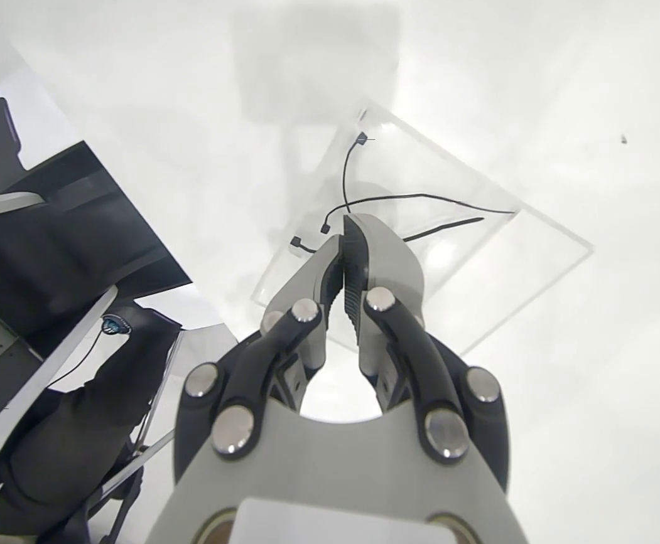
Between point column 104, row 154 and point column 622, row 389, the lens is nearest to point column 104, row 154.
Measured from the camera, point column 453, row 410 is 2.5 in away.
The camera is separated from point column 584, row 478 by 9.3 in.
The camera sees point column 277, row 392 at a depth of 3.1 in.
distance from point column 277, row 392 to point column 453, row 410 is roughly 1.7 in
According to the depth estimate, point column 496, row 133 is 4.3 in from the camera.
